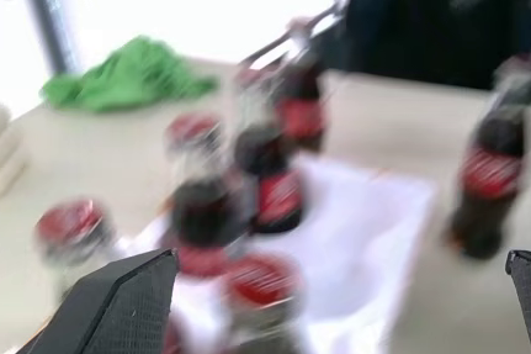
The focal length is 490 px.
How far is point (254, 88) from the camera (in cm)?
32.3
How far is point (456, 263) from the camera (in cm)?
44.4
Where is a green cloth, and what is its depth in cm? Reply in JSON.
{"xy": [142, 73], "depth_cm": 72.0}
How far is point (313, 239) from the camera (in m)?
0.362
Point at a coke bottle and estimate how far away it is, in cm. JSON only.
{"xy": [494, 162], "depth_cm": 38.9}
